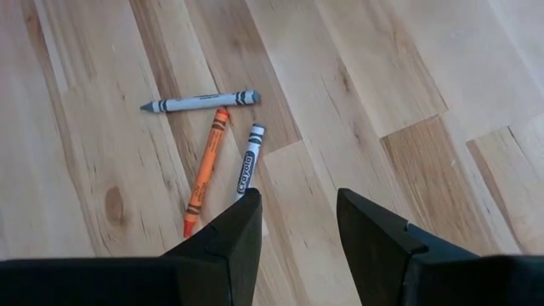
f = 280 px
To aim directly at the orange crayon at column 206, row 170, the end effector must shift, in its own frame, down.
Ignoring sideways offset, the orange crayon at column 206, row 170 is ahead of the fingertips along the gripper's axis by 7.8 centimetres.
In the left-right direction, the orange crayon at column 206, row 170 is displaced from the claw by 6.0 centimetres left.
